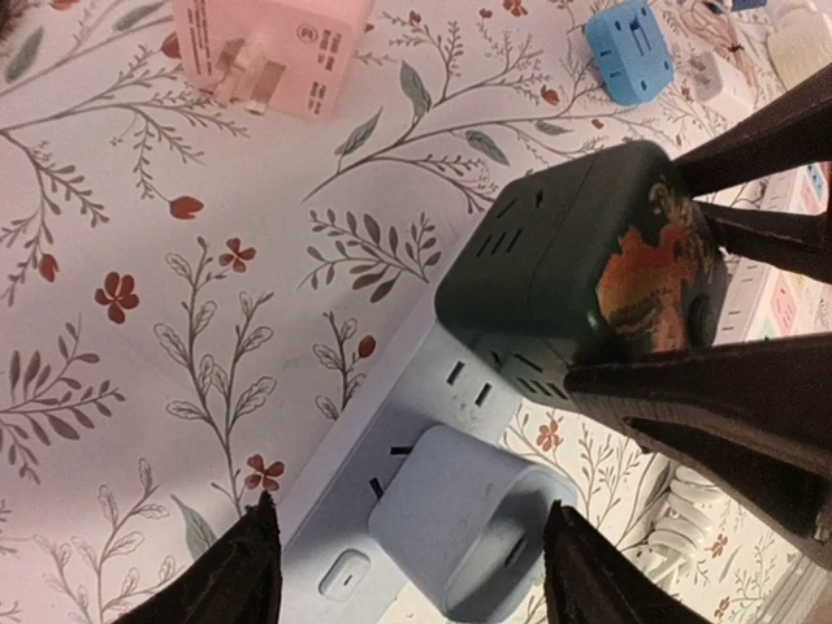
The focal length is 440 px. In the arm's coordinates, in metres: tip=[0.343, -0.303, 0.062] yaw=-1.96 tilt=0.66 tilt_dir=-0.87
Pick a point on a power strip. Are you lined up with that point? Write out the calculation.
Power strip: pixel (390, 416)
Where the gripper would land, going straight down: (399, 515)
Offset right in the picture ≈ 0.002 m
Offset up in the picture ≈ 0.025 m
Picture right, in the arm's axes = (cos(yaw), sin(yaw)) = (cos(-1.96), sin(-1.96)) = (-0.379, -0.925)
Picture up, in the arm's axes = (-sin(yaw), cos(yaw)) = (0.925, -0.379)
Move = offset right * picture right + offset up * picture up = 0.002 * (-0.379, -0.925) + 0.025 * (0.925, -0.379) = (0.022, -0.011) m
Goal = tip + move = (0.343, -0.303) + (0.022, -0.011) = (0.365, -0.314) m
Distance to move = sqrt(0.022^2 + (-0.011)^2) = 0.025 m
Lined up (within 0.02 m)? 0.025 >= 0.02, so no
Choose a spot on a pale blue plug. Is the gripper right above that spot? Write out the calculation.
Pale blue plug: pixel (469, 528)
Where the gripper would land, going straight down: (399, 515)
Offset right in the picture ≈ 0.010 m
Offset up in the picture ≈ 0.002 m
Picture right, in the arm's axes = (cos(yaw), sin(yaw)) = (cos(-1.96), sin(-1.96)) = (-0.379, -0.925)
Picture up, in the arm's axes = (-sin(yaw), cos(yaw)) = (0.925, -0.379)
Move = offset right * picture right + offset up * picture up = 0.010 * (-0.379, -0.925) + 0.002 * (0.925, -0.379) = (-0.002, -0.010) m
Goal = tip + move = (0.343, -0.303) + (-0.002, -0.010) = (0.341, -0.313) m
Distance to move = sqrt((-0.002)^2 + (-0.010)^2) = 0.010 m
Lined up (within 0.02 m)? 0.010 < 0.02, so yes
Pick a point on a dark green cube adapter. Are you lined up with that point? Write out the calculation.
Dark green cube adapter: pixel (572, 267)
Where the gripper would land, going straight down: (399, 515)
Offset right in the picture ≈ 0.022 m
Offset up in the picture ≈ 0.058 m
Picture right, in the arm's axes = (cos(yaw), sin(yaw)) = (cos(-1.96), sin(-1.96)) = (-0.379, -0.925)
Picture up, in the arm's axes = (-sin(yaw), cos(yaw)) = (0.925, -0.379)
Move = offset right * picture right + offset up * picture up = 0.022 * (-0.379, -0.925) + 0.058 * (0.925, -0.379) = (0.045, -0.042) m
Goal = tip + move = (0.343, -0.303) + (0.045, -0.042) = (0.388, -0.345) m
Distance to move = sqrt(0.045^2 + (-0.042)^2) = 0.062 m
Lined up (within 0.02 m)? 0.062 >= 0.02, so no
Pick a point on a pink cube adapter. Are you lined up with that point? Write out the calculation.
Pink cube adapter: pixel (267, 46)
Where the gripper would land, going straight down: (399, 515)
Offset right in the picture ≈ -0.041 m
Offset up in the picture ≈ 0.134 m
Picture right, in the arm's axes = (cos(yaw), sin(yaw)) = (cos(-1.96), sin(-1.96)) = (-0.379, -0.925)
Picture up, in the arm's axes = (-sin(yaw), cos(yaw)) = (0.925, -0.379)
Move = offset right * picture right + offset up * picture up = -0.041 * (-0.379, -0.925) + 0.134 * (0.925, -0.379) = (0.139, -0.013) m
Goal = tip + move = (0.343, -0.303) + (0.139, -0.013) = (0.482, -0.316) m
Distance to move = sqrt(0.139^2 + (-0.013)^2) = 0.140 m
Lined up (within 0.02 m)? 0.140 >= 0.02, so no
